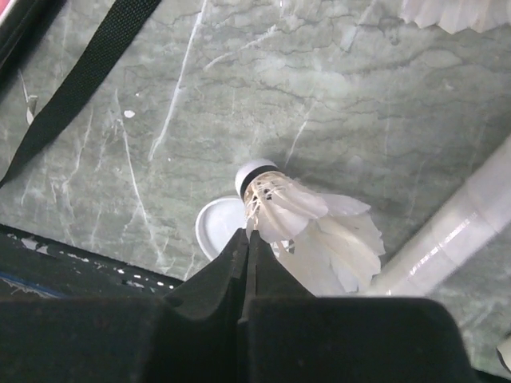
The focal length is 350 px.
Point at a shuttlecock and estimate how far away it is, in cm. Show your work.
Location: (338, 229)
Endpoints: (245, 206), (379, 266)
Span in pixels = √((379 − 245)² + (266 − 206)²) = 147 px
Actual span ≈ 6.9 cm
Depth = focal length × actual span ÷ span in pixels = 350 × 6.9 ÷ 147 = 16.4 cm
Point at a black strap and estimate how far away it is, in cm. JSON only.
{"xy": [116, 17], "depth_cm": 19.3}
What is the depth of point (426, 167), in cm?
18.1
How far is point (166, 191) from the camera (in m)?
0.243
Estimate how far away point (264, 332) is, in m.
0.031
